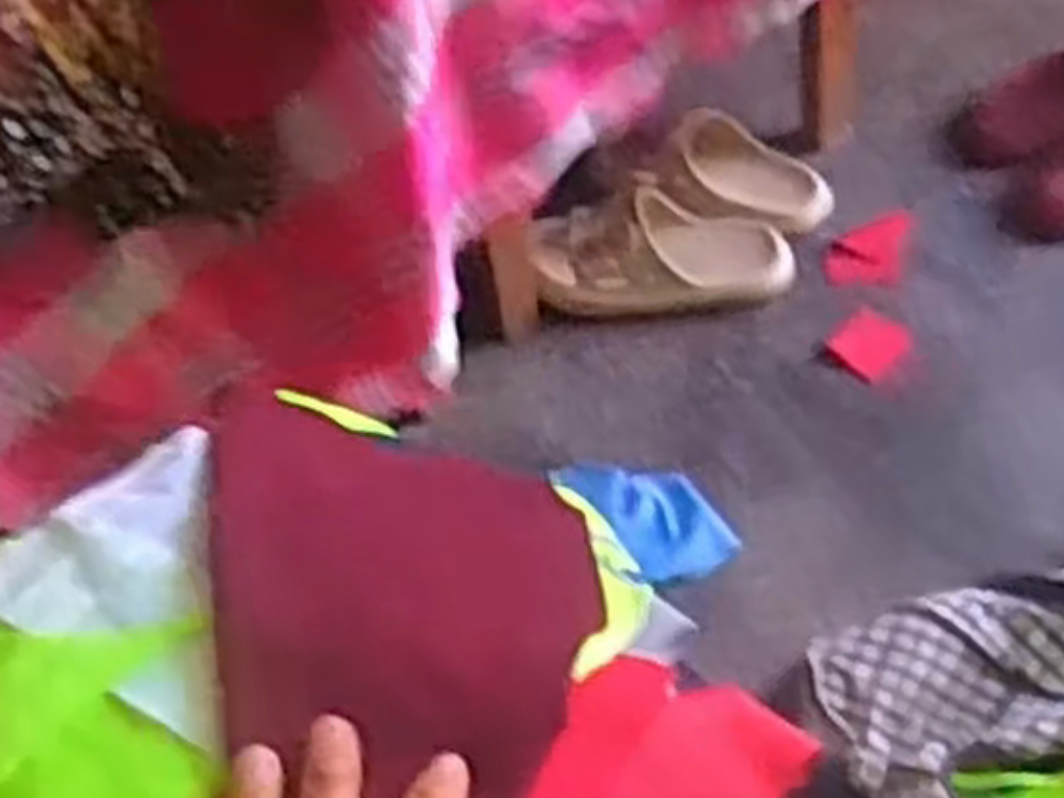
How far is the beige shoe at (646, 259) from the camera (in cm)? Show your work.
Opposite edges: (530, 261), (785, 237)
Real span across the line of sight: about 20.9 cm
Span in pixels = sqrt((785 - 530)^2 + (261 - 237)^2) = 256 px
Focal length: about 1510 px
Distance = focal length * real span / span in pixels = 1510 * 20.9 / 256 = 123.3 cm
